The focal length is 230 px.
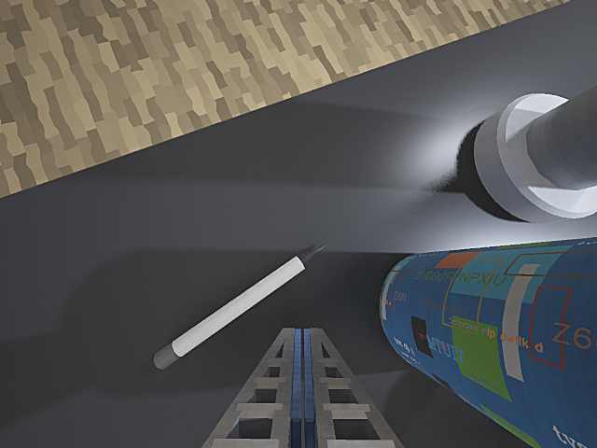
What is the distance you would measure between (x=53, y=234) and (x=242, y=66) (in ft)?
3.767

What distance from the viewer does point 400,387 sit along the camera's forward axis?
12.8cm

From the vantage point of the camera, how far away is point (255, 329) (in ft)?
0.405

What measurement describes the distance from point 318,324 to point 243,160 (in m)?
0.107

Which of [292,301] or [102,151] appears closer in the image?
[292,301]

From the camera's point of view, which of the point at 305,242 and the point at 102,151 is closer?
the point at 305,242

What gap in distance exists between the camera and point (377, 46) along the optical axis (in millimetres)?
1135

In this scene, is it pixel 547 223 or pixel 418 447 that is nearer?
pixel 418 447

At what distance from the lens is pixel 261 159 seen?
0.466ft

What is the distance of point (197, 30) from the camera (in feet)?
3.342

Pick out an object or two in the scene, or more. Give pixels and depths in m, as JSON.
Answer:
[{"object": "pen", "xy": [232, 310], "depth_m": 0.116}, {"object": "can", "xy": [505, 332], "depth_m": 0.062}]

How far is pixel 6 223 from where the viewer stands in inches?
4.62

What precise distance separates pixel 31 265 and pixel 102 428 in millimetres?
87

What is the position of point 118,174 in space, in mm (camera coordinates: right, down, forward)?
(-103, -28, 129)

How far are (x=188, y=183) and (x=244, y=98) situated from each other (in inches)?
39.95

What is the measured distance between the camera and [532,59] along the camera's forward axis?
0.189 metres

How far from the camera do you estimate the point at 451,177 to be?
15.8 centimetres

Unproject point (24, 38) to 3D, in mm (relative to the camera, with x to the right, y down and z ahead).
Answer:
(-1098, -743, 909)
